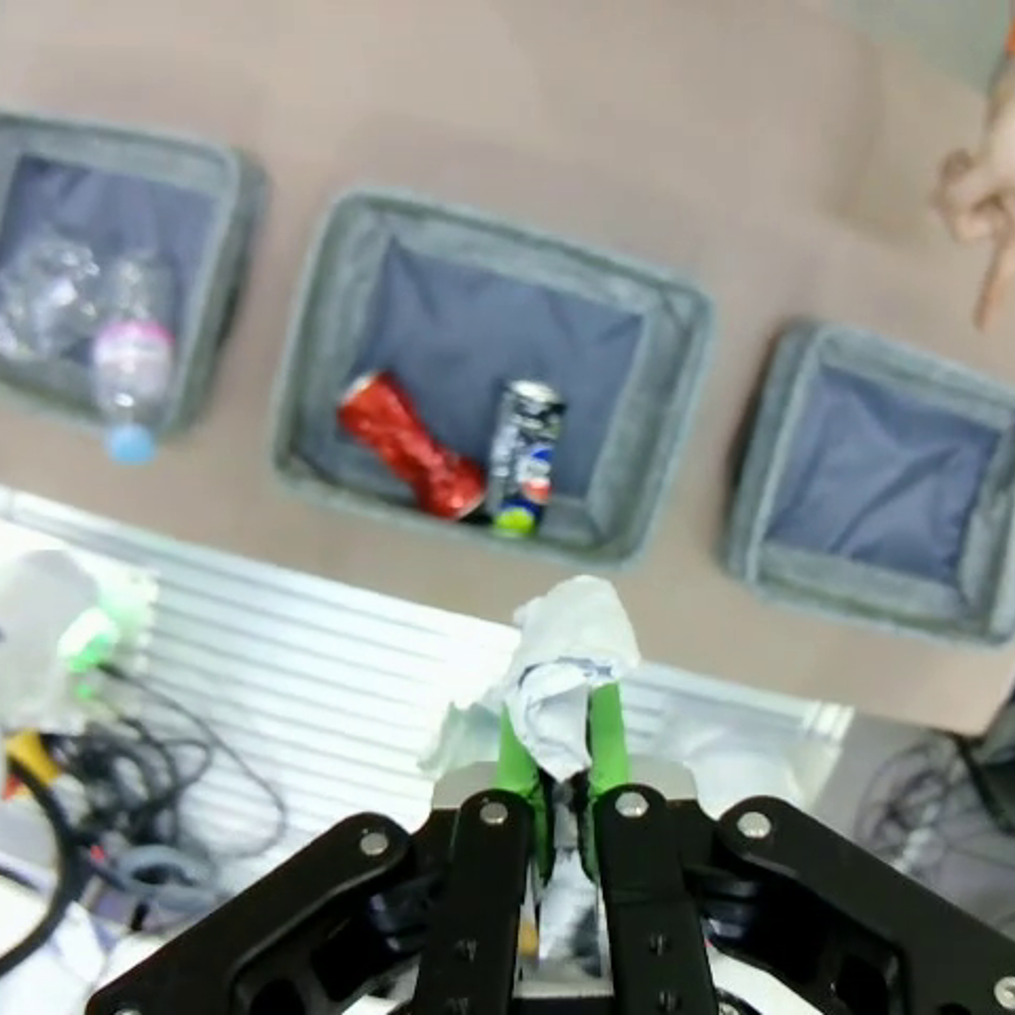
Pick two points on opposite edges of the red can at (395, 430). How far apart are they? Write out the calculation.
True span ≈ 12.8 cm
Edges: (351, 384), (472, 511)
Span in the image = √((472 - 351)² + (511 - 384)²) = 175 px
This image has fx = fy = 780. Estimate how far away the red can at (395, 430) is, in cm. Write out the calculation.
Depth = focal length × true span / span in the image = 780 × 12.8 / 175 = 57.1 cm
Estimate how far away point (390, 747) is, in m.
0.834
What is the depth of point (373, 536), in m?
0.625
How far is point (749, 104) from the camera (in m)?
0.554
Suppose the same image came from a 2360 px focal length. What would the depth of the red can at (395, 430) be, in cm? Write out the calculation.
Depth = focal length × true span / span in the image = 2360 × 12.8 / 175 = 172.6 cm
